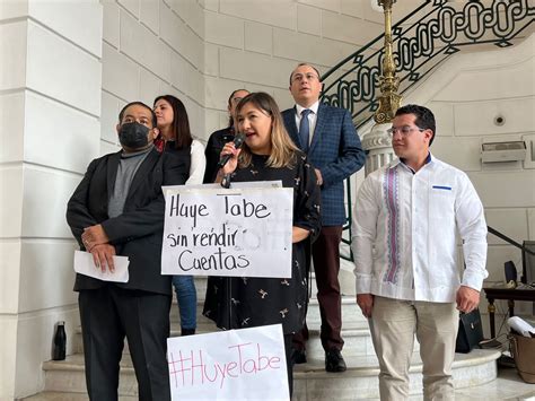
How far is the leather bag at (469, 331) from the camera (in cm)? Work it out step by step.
Opposite edges: (473, 310), (468, 352)
Physical size ≈ 27.8 cm
Apparent size = sqrt((473 - 468)^2 + (352 - 310)^2) = 42 px
Focal length ≈ 490 px
Distance from the camera = focal length * physical size / apparent size = 490 * 27.8 / 42 = 324.3 cm
